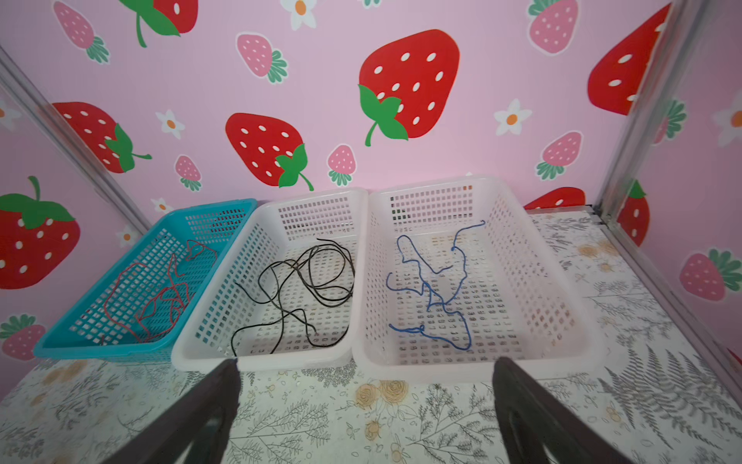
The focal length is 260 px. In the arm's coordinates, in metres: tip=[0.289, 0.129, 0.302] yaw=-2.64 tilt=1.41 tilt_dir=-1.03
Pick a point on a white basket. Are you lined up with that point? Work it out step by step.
White basket: at (519, 305)
Going straight down, the gripper lands: below the image
Offset right in the image ~ 0.183 m
Offset up in the image ~ 0.200 m
Image right, in the arm's axes = (cos(yaw), sin(yaw)) = (cos(-2.64), sin(-2.64)) = (-0.877, -0.481)
Image up, in the arm's axes = (-sin(yaw), cos(yaw)) = (0.481, -0.877)
Move = offset right * image right + offset up * image up = 0.183 * (-0.877, -0.481) + 0.200 * (0.481, -0.877) = (-0.064, -0.263) m
Goal = tip + move = (0.289, 0.129) + (-0.064, -0.263) = (0.225, -0.134) m
Length of the move = sqrt((-0.064)**2 + (-0.263)**2) = 0.271 m
Lined up (within 0.02 m)? 0.271 >= 0.02, so no
